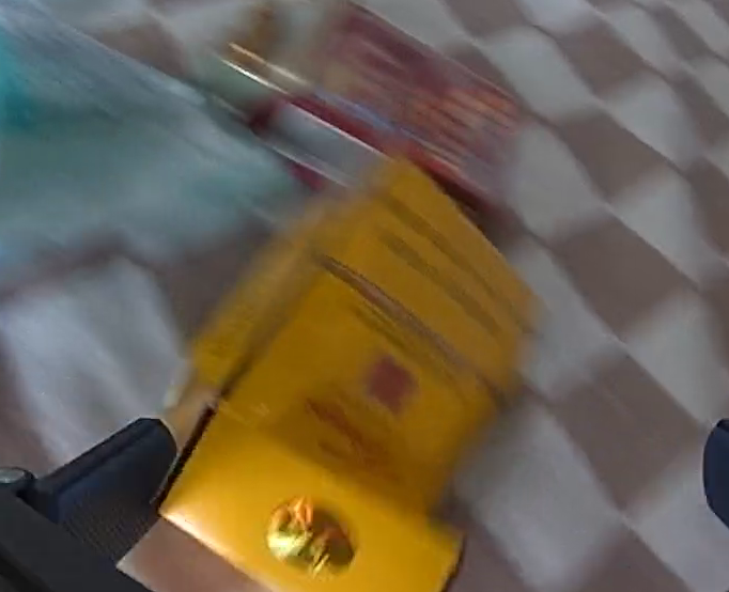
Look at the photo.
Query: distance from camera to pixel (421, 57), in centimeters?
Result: 22.8cm
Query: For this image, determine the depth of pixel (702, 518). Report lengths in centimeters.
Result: 19.8cm
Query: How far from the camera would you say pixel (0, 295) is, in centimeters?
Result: 16.8cm
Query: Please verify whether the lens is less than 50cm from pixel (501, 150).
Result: Yes
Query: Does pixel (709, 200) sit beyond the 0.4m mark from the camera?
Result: No
